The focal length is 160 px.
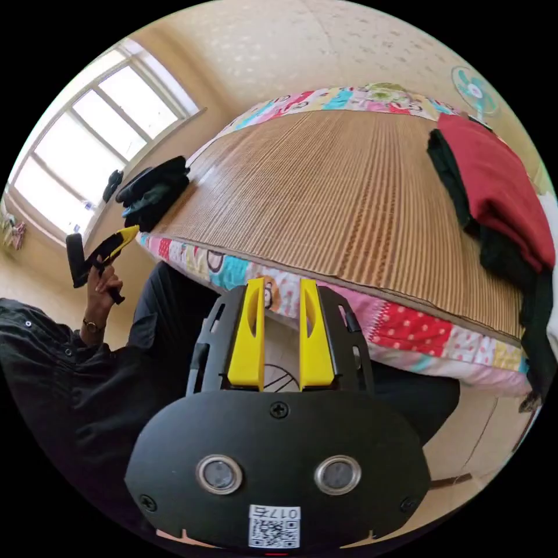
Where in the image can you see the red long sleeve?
[500,180]

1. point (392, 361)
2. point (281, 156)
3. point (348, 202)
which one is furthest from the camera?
point (281, 156)

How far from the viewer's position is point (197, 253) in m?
0.326

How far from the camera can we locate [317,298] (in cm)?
9.9

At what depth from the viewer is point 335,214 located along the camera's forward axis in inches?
8.79

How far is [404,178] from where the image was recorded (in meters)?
0.200

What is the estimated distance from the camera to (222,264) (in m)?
0.284

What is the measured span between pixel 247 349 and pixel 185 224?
0.452 m

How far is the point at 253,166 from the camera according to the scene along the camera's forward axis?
381 mm

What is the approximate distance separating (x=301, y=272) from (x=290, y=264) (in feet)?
0.065

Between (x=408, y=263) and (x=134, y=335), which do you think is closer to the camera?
(x=408, y=263)

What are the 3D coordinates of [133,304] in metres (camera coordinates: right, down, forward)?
(-1.325, 0.160, 1.133)

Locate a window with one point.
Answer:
(99, 133)

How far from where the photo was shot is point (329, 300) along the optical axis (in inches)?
3.80

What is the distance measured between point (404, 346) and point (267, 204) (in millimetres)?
313

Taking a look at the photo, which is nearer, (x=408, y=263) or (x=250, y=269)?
(x=408, y=263)

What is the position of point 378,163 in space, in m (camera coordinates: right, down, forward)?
(0.196, -0.242, 0.231)

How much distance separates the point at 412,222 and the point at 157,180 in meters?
0.754

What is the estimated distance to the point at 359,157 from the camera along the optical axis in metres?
0.256
